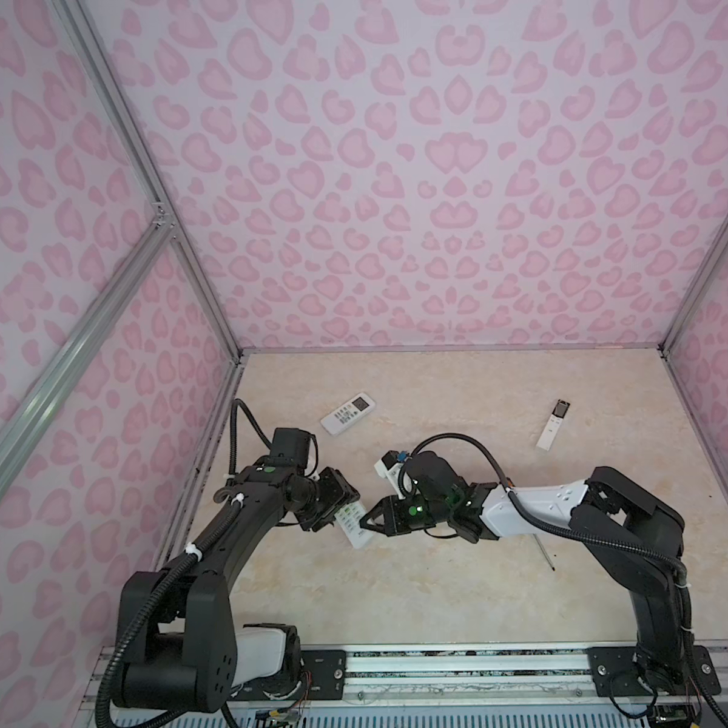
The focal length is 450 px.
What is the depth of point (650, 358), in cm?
121.9
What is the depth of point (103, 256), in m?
0.788
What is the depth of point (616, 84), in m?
0.808
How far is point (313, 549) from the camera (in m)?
0.879
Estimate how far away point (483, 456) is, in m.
0.778
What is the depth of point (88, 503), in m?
0.758
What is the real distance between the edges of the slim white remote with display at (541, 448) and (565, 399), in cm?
14.5
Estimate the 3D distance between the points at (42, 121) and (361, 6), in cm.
51.2
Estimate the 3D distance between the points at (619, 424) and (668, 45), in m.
0.738
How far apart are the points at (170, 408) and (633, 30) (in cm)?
112.6
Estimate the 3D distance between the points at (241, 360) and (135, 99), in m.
0.609
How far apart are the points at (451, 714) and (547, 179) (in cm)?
98.8
